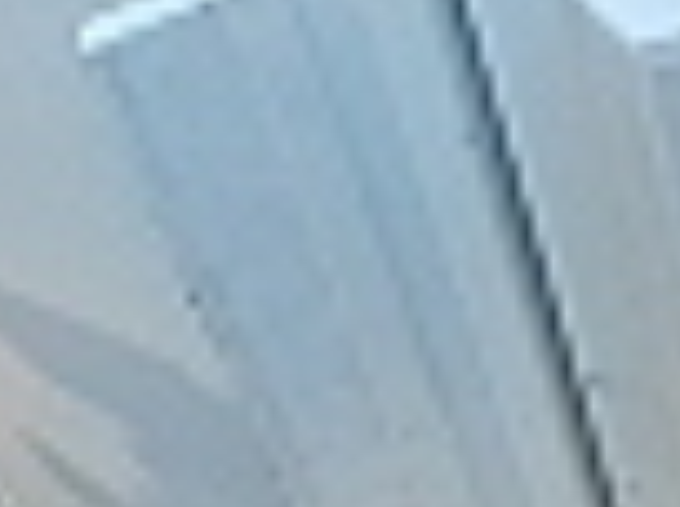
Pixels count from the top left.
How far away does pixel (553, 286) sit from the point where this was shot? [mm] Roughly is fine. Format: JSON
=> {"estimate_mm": 196}
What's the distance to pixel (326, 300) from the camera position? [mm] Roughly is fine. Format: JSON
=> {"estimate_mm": 202}
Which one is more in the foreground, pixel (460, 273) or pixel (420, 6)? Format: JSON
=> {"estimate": "pixel (420, 6)"}
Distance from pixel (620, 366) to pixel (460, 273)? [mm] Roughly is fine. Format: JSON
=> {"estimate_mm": 28}
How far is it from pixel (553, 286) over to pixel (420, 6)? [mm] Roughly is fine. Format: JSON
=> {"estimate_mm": 52}
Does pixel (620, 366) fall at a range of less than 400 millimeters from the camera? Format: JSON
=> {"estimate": true}
